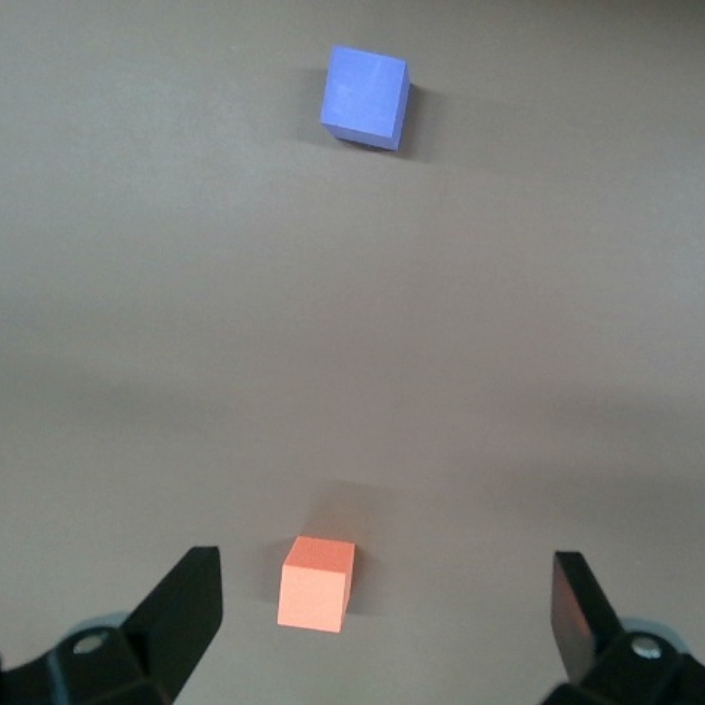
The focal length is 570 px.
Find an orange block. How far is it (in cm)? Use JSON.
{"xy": [319, 583], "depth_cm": 52.8}
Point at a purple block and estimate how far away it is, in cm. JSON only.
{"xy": [364, 96], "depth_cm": 45.1}
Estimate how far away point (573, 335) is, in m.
0.54
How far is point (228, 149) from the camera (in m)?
0.52
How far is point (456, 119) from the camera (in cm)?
51.0
